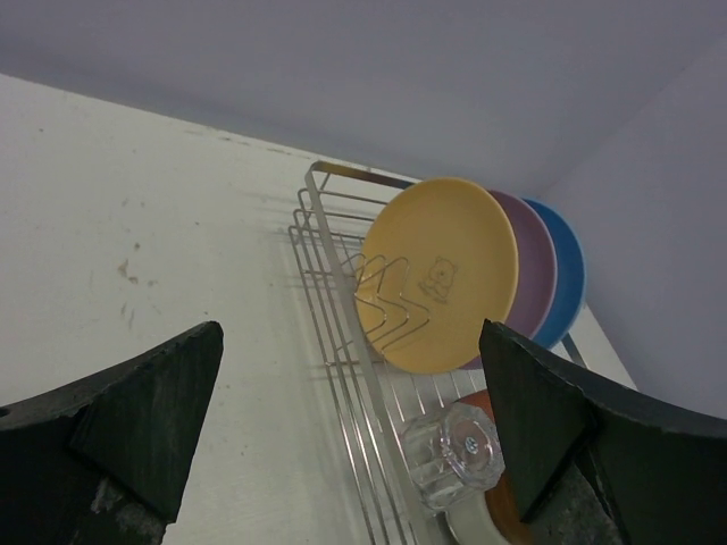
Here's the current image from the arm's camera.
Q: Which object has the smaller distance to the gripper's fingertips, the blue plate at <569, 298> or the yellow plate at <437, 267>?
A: the yellow plate
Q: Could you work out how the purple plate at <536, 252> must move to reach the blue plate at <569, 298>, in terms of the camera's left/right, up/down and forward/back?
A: right 4.3 centimetres, then down 4.5 centimetres, then forward 2.4 centimetres
